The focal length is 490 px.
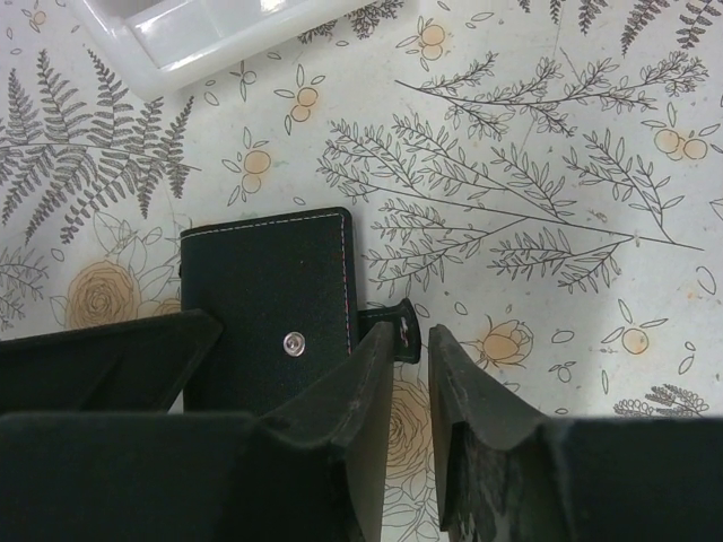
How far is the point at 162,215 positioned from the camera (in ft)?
0.769

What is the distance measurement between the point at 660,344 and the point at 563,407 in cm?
4.1

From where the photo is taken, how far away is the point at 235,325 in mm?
202

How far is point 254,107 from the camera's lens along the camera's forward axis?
0.228 m

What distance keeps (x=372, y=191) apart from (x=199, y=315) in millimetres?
84

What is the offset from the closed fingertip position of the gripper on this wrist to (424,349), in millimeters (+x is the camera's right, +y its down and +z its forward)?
(10, 11, 42)

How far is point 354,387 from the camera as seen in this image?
0.308 ft

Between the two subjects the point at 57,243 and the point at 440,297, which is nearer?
the point at 440,297

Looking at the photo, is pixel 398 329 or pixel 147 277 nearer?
pixel 398 329

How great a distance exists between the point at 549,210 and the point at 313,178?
99 millimetres

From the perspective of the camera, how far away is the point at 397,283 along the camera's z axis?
19.7cm

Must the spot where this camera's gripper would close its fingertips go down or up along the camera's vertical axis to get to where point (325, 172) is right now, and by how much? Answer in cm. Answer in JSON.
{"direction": "up", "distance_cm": 6.2}

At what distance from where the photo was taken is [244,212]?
0.222 metres

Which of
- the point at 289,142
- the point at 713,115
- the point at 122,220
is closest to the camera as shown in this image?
the point at 713,115

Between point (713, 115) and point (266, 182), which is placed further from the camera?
point (266, 182)

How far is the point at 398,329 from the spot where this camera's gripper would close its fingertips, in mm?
42

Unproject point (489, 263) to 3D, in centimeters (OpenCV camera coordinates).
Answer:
(5.0, -0.3, 18.7)

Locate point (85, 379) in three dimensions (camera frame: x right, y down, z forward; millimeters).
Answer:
(-88, 35, 166)

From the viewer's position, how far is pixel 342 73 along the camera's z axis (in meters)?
0.217

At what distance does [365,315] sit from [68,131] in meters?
0.182

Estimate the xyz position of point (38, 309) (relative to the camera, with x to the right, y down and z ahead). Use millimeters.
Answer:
(-152, 19, 247)

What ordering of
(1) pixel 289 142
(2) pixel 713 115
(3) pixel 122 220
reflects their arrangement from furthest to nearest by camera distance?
1. (3) pixel 122 220
2. (1) pixel 289 142
3. (2) pixel 713 115

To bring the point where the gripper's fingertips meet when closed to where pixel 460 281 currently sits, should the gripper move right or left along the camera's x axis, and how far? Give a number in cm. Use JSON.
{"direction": "right", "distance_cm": 2.4}

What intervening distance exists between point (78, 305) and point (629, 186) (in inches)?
9.70

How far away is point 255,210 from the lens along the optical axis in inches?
8.67

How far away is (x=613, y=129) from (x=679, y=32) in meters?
0.046

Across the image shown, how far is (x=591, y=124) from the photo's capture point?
0.182m
